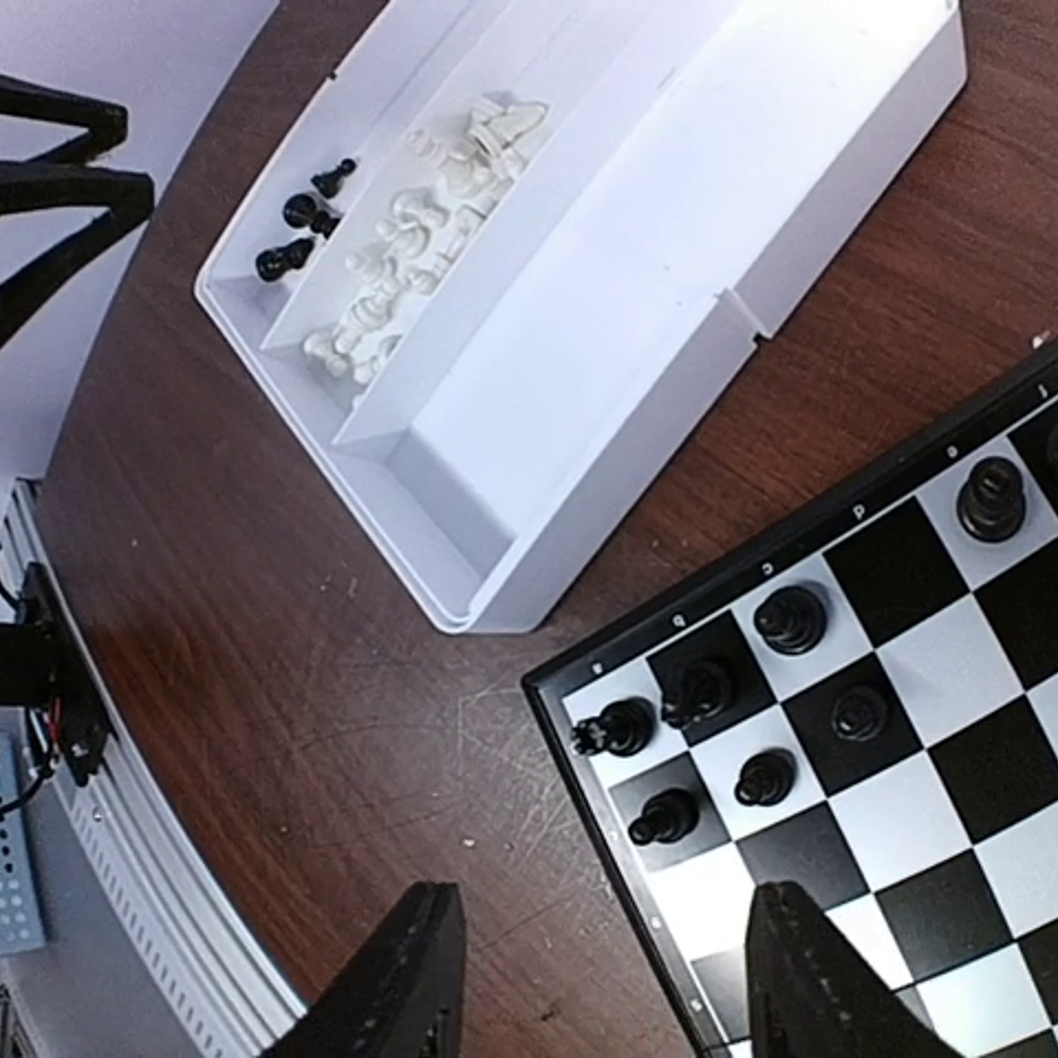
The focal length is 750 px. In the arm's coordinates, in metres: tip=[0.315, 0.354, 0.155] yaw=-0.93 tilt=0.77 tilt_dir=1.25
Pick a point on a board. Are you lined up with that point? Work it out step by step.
Board: pixel (1050, 849)
Going straight down, the gripper lands at: (816, 786)
Offset right in the picture ≈ 0.067 m
Offset up in the picture ≈ -0.020 m
Picture right, in the arm's axes = (cos(yaw), sin(yaw)) = (cos(-0.93), sin(-0.93)) = (0.598, -0.802)
Picture up, in the arm's axes = (-sin(yaw), cos(yaw)) = (0.802, 0.598)
Move = offset right · picture right + offset up · picture up = 0.067 · (0.598, -0.802) + (-0.020) · (0.802, 0.598) = (0.024, -0.066) m
New position = tip + move = (0.315, 0.354) + (0.024, -0.066) = (0.339, 0.288) m
Distance to move = √(0.024² + (-0.066)²) = 0.070 m
Lined up (within 0.02 m)? 0.070 ≥ 0.02, so no
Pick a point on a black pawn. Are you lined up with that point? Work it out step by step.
Black pawn: pixel (990, 505)
Going straight down, the gripper lands at: (816, 786)
Offset right in the picture ≈ 0.054 m
Offset up in the picture ≈ 0.074 m
Picture right, in the arm's axes = (cos(yaw), sin(yaw)) = (cos(-0.93), sin(-0.93)) = (0.598, -0.802)
Picture up, in the arm's axes = (-sin(yaw), cos(yaw)) = (0.802, 0.598)
Move = offset right · picture right + offset up · picture up = 0.054 · (0.598, -0.802) + 0.074 · (0.802, 0.598) = (0.092, 0.001) m
New position = tip + move = (0.315, 0.354) + (0.092, 0.001) = (0.407, 0.355) m
Distance to move = √(0.092² + 0.001²) = 0.092 m
Lined up (within 0.02 m)? 0.092 ≥ 0.02, so no
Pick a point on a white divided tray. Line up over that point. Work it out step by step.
White divided tray: pixel (717, 144)
Going straight down, the gripper lands at: (816, 786)
Offset right in the picture ≈ -0.018 m
Offset up in the picture ≈ 0.225 m
Picture right, in the arm's axes = (cos(yaw), sin(yaw)) = (cos(-0.93), sin(-0.93)) = (0.598, -0.802)
Picture up, in the arm's axes = (-sin(yaw), cos(yaw)) = (0.802, 0.598)
Move = offset right · picture right + offset up · picture up = -0.018 · (0.598, -0.802) + 0.225 · (0.802, 0.598) = (0.170, 0.149) m
New position = tip + move = (0.315, 0.354) + (0.170, 0.149) = (0.485, 0.503) m
Distance to move = √(0.170² + 0.149²) = 0.226 m
Lined up already (within 0.02 m)? 0.226 ≥ 0.02, so no
